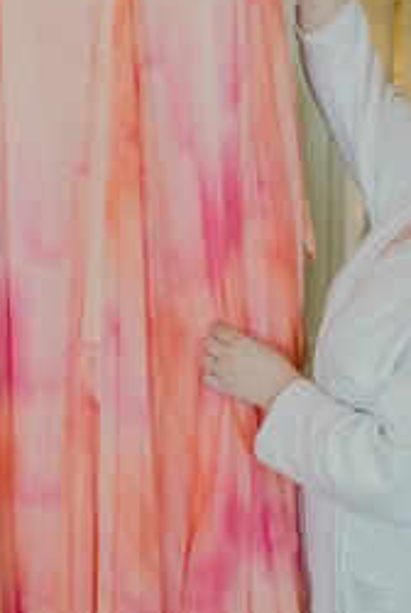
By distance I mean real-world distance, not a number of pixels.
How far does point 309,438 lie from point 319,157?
68.7 inches

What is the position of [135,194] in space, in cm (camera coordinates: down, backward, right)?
(-13, -148, -8)

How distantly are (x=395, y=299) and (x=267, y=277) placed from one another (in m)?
0.16

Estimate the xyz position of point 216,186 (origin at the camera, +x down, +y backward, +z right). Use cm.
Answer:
(-15, -154, 1)

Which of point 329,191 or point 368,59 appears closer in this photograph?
point 368,59

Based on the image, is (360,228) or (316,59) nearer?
(316,59)

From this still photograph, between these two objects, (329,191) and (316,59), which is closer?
(316,59)

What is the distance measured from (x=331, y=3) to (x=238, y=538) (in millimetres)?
725

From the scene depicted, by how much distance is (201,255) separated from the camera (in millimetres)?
1556

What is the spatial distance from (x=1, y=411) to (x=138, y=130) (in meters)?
0.38

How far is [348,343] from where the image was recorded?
1.58 metres

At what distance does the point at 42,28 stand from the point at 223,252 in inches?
14.1

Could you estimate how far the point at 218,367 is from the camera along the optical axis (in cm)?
155

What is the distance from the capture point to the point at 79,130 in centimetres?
151

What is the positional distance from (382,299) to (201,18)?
41 cm

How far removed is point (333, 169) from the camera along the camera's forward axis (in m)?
3.24

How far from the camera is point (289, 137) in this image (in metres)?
1.57

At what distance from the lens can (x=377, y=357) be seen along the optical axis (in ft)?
5.04

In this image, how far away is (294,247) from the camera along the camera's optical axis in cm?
159

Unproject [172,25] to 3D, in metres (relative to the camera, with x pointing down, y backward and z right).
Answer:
(-0.35, -1.52, -0.04)

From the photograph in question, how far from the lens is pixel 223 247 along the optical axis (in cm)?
157
